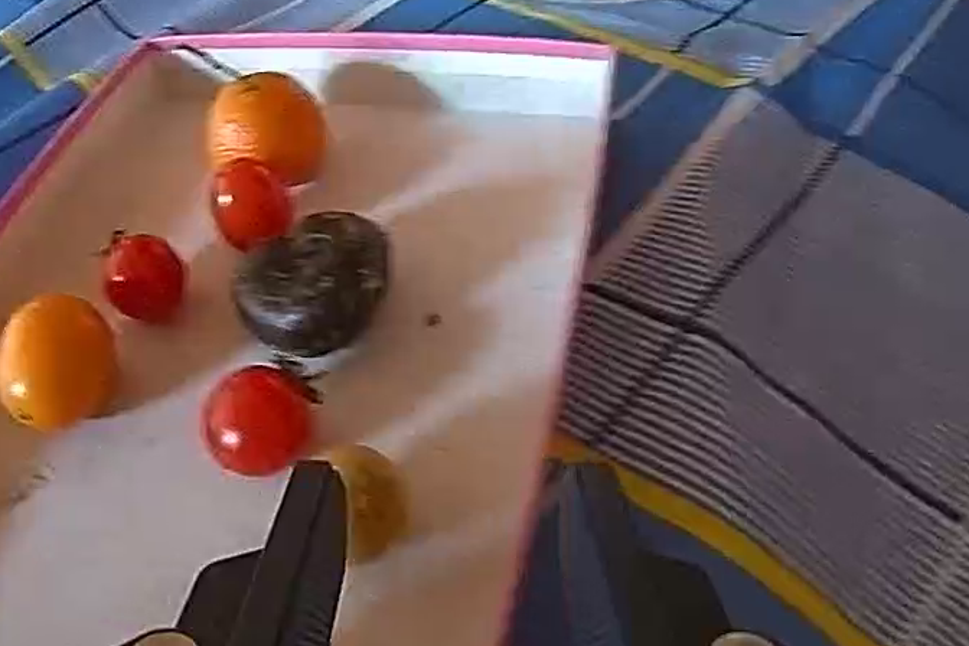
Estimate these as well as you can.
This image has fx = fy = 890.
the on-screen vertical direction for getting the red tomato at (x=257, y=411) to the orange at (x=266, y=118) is up
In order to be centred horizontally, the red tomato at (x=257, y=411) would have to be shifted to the right.
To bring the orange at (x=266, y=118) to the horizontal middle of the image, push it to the right.
